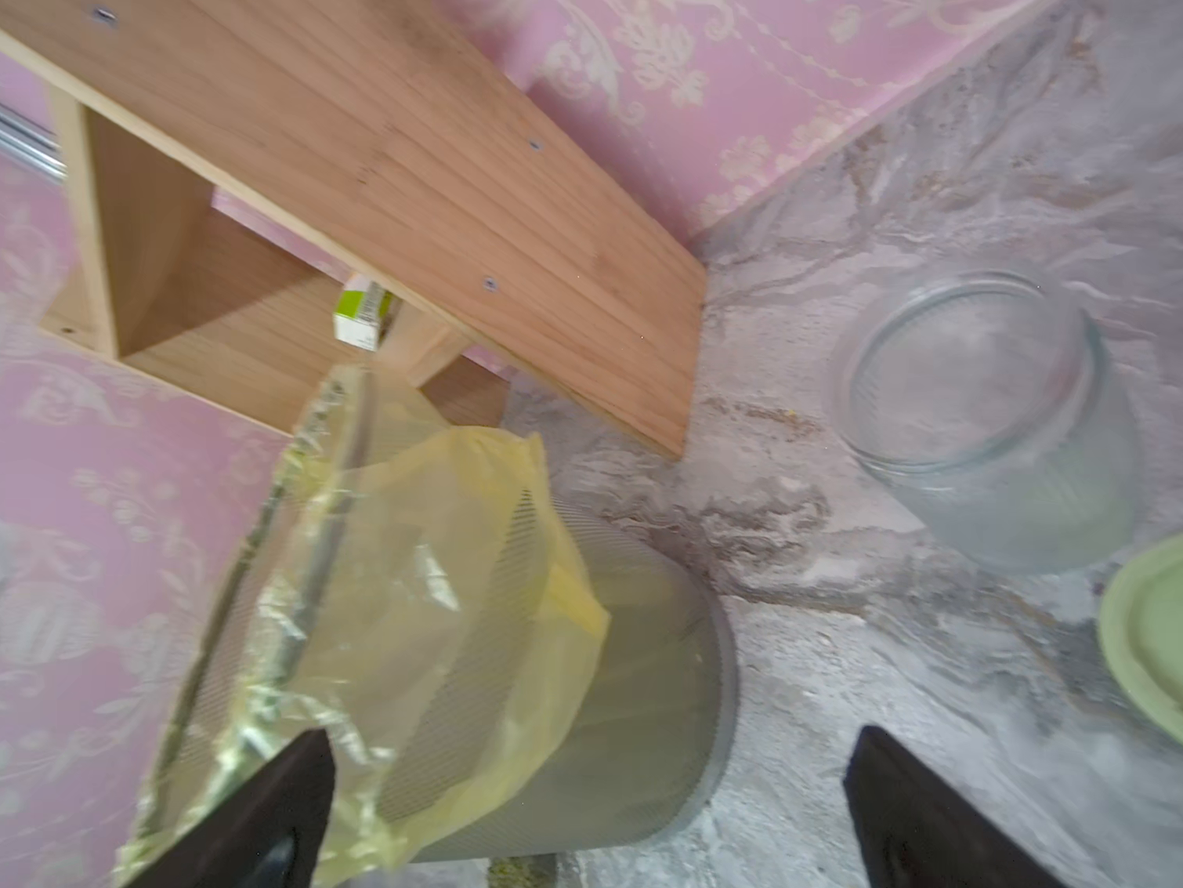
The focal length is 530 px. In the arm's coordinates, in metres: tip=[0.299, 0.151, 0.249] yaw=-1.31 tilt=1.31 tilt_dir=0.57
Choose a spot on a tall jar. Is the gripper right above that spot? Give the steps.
Tall jar: pixel (976, 394)
Spot straight below the gripper: (1028, 863)
Offset right in the image ≈ 0.073 m (measured parallel to the ground, though from here the point appears left of the landing spot)
Offset up in the image ≈ 0.107 m
Image right, in the arm's axes = (cos(yaw), sin(yaw)) = (cos(-1.31), sin(-1.31)) = (0.258, -0.966)
Image up, in the arm's axes = (-sin(yaw), cos(yaw)) = (0.966, 0.258)
Move = offset right * image right + offset up * image up = 0.073 * (0.258, -0.966) + 0.107 * (0.966, 0.258) = (0.122, -0.043) m
New position = tip + move = (0.299, 0.151) + (0.122, -0.043) = (0.421, 0.108) m
Length of the move = sqrt(0.122^2 + (-0.043)^2) = 0.129 m
Lined up (within 0.02 m)? 0.129 >= 0.02, so no
